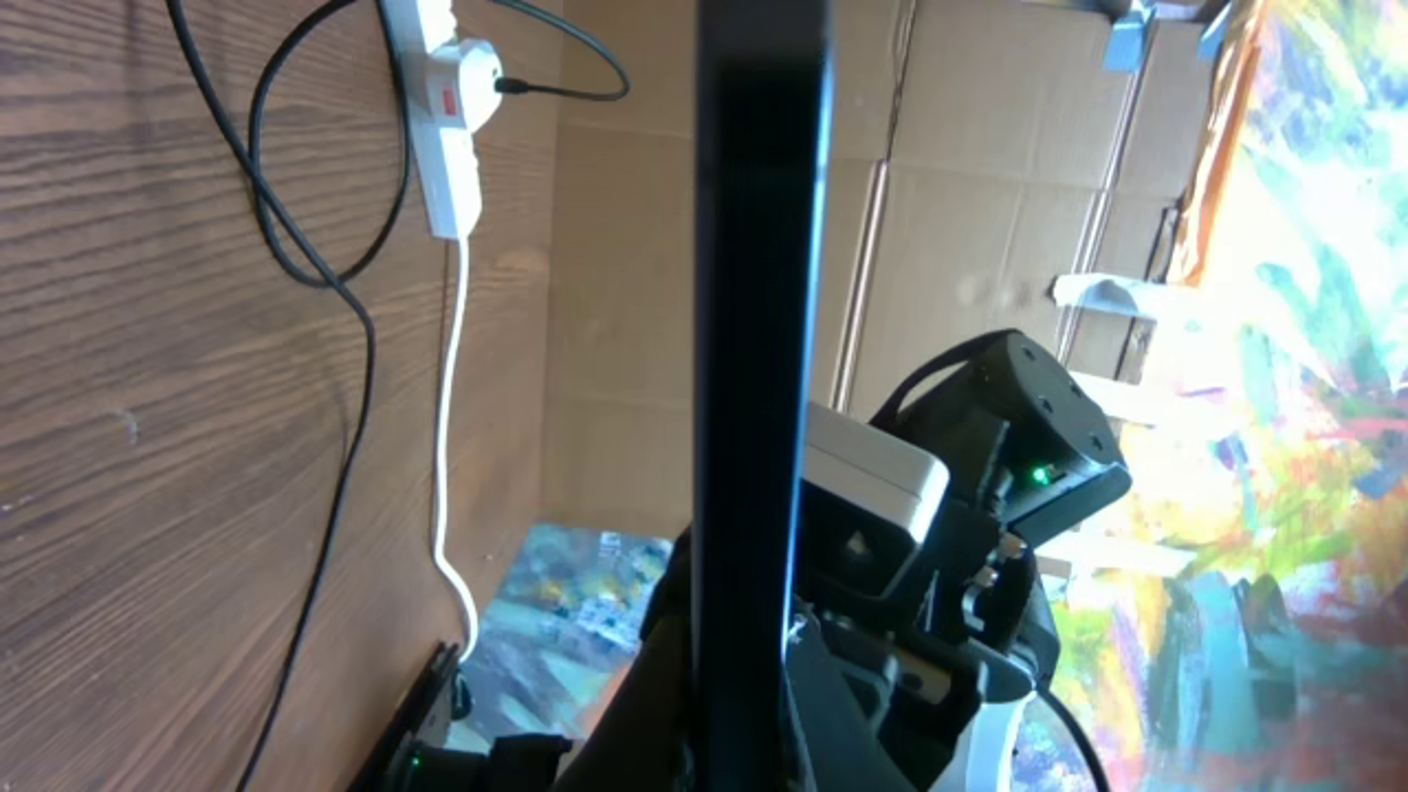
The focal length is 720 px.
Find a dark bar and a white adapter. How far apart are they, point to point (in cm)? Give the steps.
Dark bar: at (764, 40), depth: about 5.0 cm
White adapter: at (452, 69), depth: about 47.3 cm
Difference across the image: about 26.0 cm
Depth difference = 47.3 - 5.0 = 42.3 cm
Distance = sqrt(difference across the image^2 + depth difference^2) = sqrt(26.0^2 + 42.3^2) = 49.7 cm
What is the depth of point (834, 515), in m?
0.177
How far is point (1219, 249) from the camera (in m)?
0.970
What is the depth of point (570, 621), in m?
1.196
